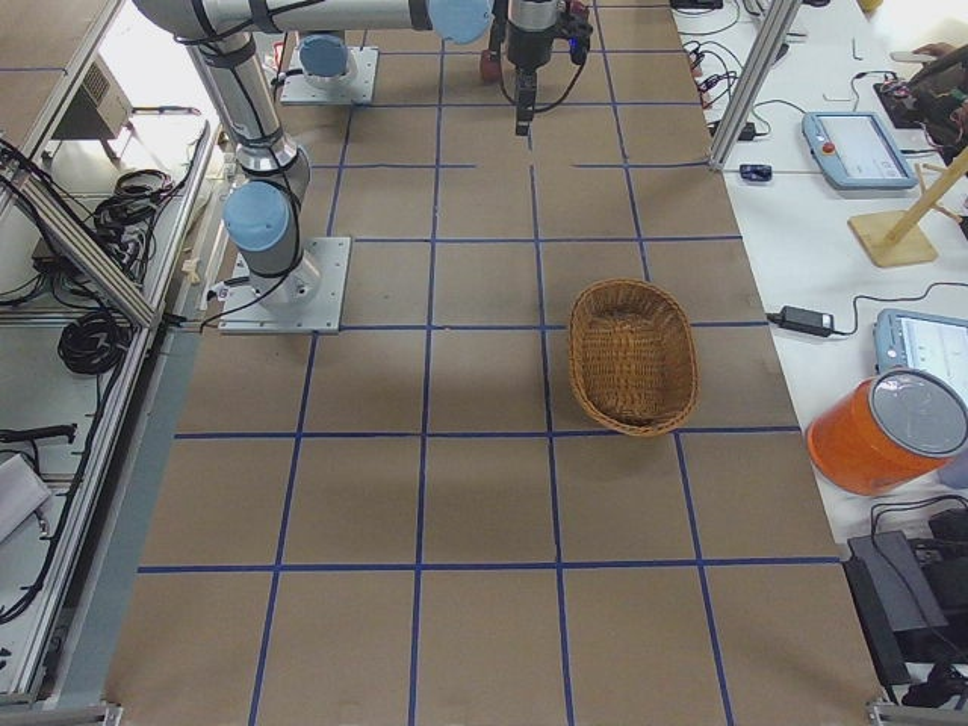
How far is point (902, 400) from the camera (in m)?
0.950
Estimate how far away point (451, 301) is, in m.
1.218
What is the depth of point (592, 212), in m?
1.346
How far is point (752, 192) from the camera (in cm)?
147.5
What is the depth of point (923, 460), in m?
0.913
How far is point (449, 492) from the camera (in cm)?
101.1
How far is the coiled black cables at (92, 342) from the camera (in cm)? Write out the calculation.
Edge pixels: (77, 371), (106, 313)
Physical size ≈ 21.4 cm
Size in the image = √((106 − 77)² + (371 − 313)²) = 65 px
Focal length ≈ 550 px
Depth = focal length × physical size ÷ size in the image = 550 × 21.4 ÷ 65 = 181.1 cm
